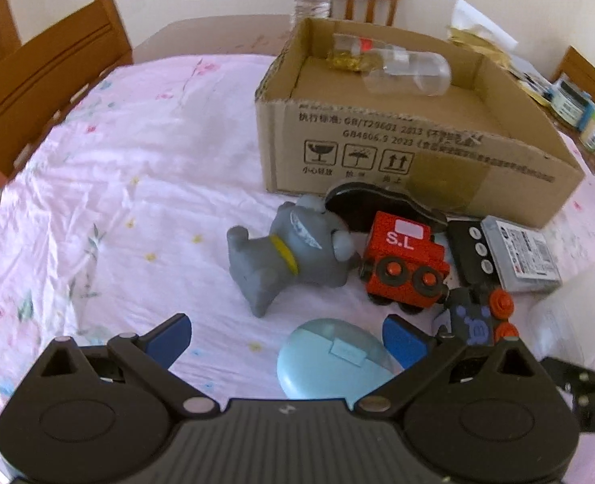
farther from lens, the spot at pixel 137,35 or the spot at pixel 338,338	spot at pixel 137,35
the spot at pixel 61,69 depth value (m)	0.32
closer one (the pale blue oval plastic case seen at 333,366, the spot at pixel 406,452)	spot at pixel 406,452
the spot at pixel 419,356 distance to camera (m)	0.10
